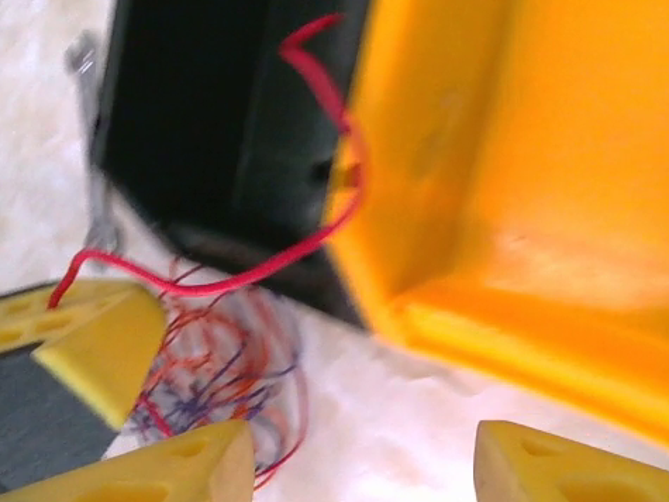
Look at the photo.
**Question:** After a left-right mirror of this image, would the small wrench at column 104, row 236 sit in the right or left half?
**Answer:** right

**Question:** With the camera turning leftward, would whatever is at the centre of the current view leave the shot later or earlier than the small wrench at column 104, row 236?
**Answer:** earlier

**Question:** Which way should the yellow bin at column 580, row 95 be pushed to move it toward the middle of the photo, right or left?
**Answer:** left

